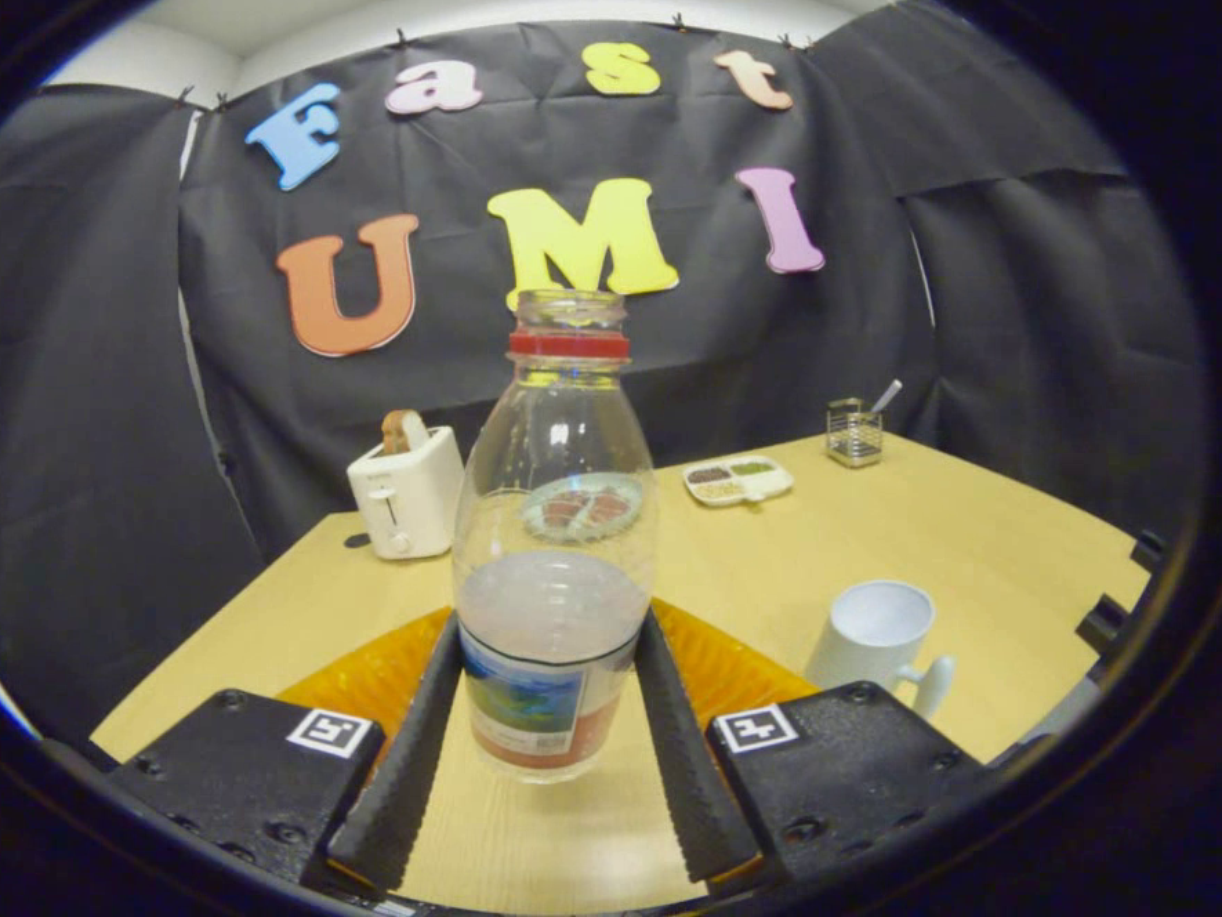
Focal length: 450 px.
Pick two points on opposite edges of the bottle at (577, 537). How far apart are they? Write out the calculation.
True span ≈ 5.0 cm
Edges: (456, 530), (653, 542)
Span in pixels = √((653 - 456)² + (542 - 530)²) = 197 px
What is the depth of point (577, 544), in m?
0.103
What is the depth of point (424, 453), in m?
0.598
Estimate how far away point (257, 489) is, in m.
0.911
